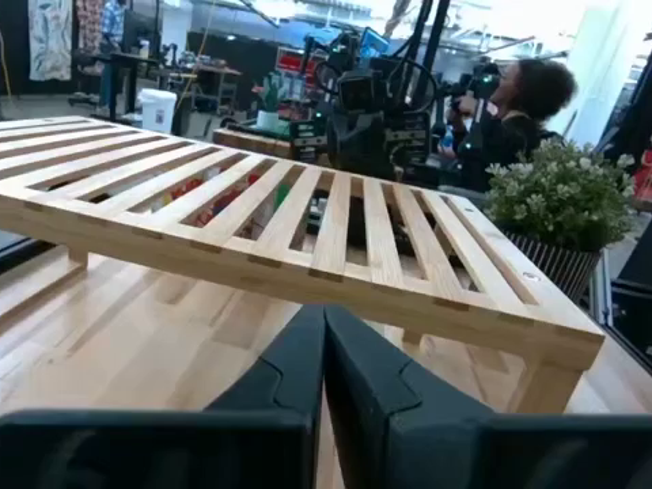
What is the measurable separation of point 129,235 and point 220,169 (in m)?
0.172

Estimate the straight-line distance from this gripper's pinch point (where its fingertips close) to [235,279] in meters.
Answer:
0.097

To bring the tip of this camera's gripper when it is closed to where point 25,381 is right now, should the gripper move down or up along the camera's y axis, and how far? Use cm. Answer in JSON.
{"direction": "down", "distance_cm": 8.3}

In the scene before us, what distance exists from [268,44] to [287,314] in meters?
3.972

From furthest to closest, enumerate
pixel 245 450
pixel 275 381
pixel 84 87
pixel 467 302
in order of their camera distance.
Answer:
1. pixel 84 87
2. pixel 467 302
3. pixel 275 381
4. pixel 245 450

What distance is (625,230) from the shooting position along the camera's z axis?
1.811 ft

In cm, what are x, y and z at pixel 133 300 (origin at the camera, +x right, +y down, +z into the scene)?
(-20.2, 5.9, 44.4)

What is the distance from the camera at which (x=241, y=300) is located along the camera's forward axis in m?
0.492

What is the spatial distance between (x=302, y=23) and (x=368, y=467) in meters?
4.316

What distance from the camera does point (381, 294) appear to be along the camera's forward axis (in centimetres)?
19.5

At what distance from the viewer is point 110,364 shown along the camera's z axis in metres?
0.348

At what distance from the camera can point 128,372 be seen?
1.131 feet

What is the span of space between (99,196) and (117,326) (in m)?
0.194

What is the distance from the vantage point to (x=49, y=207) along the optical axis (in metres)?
0.192

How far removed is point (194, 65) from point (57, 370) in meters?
4.247

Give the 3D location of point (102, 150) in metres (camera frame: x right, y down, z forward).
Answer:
(-0.165, -0.070, 0.310)

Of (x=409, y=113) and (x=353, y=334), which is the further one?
(x=409, y=113)

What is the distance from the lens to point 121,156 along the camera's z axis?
0.295m

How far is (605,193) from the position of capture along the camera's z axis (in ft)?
1.771

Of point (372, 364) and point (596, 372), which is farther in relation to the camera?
point (596, 372)

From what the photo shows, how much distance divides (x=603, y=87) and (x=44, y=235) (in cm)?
439.1

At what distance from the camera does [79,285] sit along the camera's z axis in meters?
0.445

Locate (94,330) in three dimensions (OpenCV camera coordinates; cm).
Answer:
(-21.3, 7.9, 38.4)

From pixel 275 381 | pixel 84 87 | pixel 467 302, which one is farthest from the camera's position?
pixel 84 87

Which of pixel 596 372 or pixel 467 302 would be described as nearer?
pixel 467 302

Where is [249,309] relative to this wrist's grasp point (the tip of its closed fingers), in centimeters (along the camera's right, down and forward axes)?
(-8.6, 5.1, 37.1)

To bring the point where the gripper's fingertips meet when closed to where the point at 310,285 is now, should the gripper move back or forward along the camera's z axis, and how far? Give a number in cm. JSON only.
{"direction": "forward", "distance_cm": 8.6}
